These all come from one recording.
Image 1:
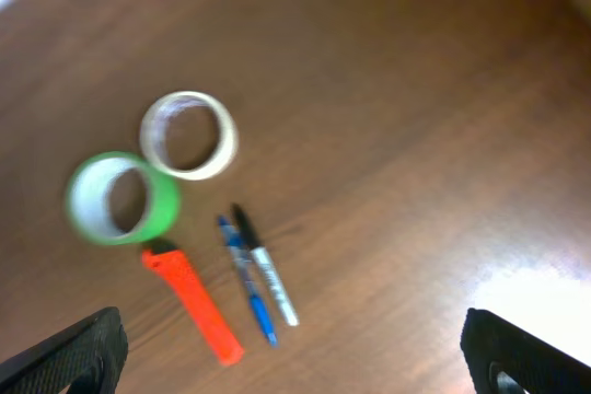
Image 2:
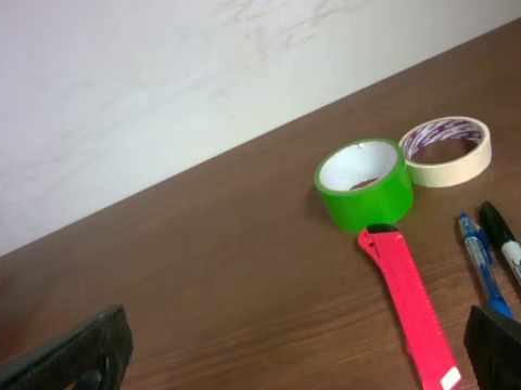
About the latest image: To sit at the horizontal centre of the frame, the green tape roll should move left.
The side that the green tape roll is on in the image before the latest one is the left.
